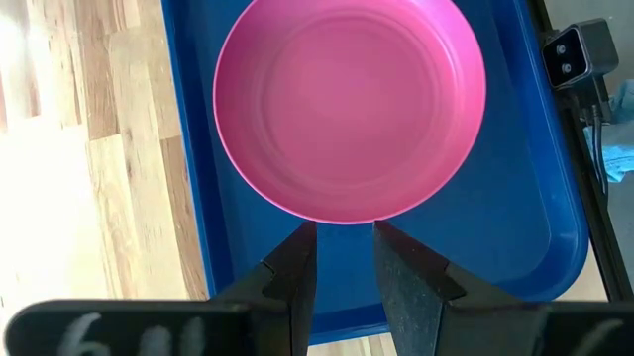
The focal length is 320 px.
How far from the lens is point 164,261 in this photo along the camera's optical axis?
342mm

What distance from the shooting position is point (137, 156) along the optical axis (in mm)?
355

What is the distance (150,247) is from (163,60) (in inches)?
8.27

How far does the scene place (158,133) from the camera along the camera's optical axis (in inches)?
14.00

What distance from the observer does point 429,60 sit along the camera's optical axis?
1.079 feet

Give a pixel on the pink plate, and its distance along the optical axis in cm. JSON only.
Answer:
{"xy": [348, 104], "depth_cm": 33.5}

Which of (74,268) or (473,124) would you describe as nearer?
(473,124)

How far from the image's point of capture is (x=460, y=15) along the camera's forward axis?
11.78 inches

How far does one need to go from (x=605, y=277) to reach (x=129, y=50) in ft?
1.80

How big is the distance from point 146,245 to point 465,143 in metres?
0.34

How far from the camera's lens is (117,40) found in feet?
1.21

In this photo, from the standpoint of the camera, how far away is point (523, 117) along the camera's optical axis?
1.059 feet

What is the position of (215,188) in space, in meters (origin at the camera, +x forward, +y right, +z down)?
(0.339, -0.110, 0.008)

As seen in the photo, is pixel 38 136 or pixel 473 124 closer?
pixel 473 124

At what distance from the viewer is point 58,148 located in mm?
364

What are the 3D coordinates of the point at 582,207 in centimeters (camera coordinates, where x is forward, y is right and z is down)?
(29.7, 24.7, 2.4)

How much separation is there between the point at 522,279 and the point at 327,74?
0.28m
